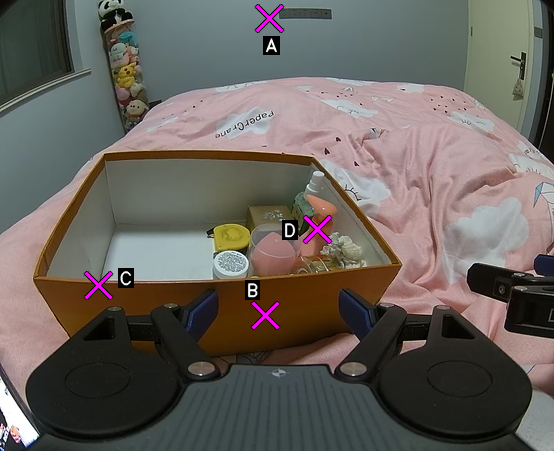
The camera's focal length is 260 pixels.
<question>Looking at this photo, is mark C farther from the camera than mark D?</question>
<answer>No</answer>
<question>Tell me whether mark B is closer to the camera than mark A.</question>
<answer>Yes</answer>
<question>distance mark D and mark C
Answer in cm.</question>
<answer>22.6 centimetres</answer>
